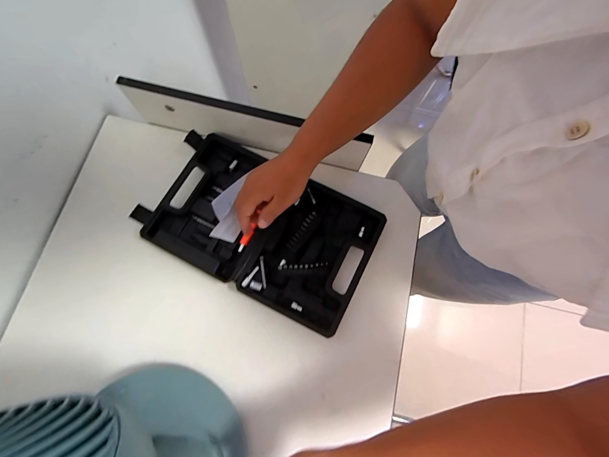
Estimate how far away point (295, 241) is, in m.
0.421
